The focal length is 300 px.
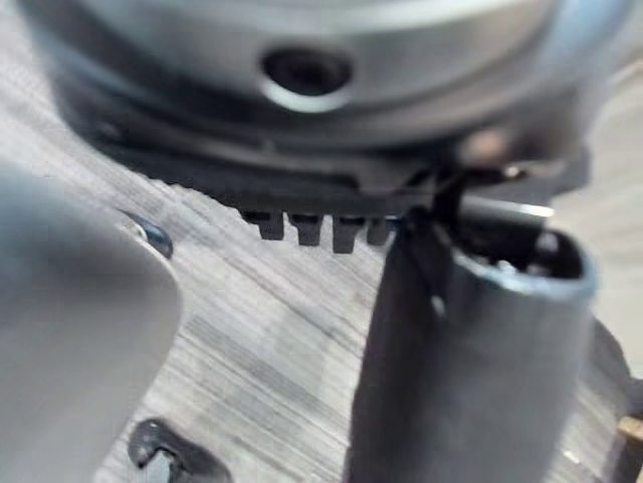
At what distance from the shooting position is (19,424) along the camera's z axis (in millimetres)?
122

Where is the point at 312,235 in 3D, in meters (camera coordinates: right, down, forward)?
(-0.008, -0.008, 0.112)

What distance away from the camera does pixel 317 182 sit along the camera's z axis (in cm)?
6.1

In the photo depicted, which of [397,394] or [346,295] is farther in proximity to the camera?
[346,295]

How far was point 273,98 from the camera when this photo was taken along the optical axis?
0.046m

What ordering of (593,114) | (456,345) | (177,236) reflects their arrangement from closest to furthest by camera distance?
(456,345) → (593,114) → (177,236)

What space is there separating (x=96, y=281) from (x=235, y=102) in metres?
0.097

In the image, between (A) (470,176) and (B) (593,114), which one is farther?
(B) (593,114)

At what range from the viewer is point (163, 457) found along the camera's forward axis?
1.710ft

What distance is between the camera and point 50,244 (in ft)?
0.315

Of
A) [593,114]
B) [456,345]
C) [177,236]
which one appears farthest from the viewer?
[177,236]

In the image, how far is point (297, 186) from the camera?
2.47 inches

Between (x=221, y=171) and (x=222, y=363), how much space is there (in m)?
0.570

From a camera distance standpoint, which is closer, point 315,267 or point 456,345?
point 456,345

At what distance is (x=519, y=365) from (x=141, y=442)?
672mm

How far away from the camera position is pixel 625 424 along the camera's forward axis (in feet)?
2.440

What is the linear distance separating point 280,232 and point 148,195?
51.4 cm

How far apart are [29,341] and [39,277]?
2.0 cm

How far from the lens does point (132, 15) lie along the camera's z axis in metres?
0.039

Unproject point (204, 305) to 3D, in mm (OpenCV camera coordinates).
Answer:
(-237, 85, 545)

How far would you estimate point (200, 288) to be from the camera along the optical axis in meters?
0.541

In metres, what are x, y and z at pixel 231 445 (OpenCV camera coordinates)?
(-0.196, 0.353, 0.568)

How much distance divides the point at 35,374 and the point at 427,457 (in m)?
0.118
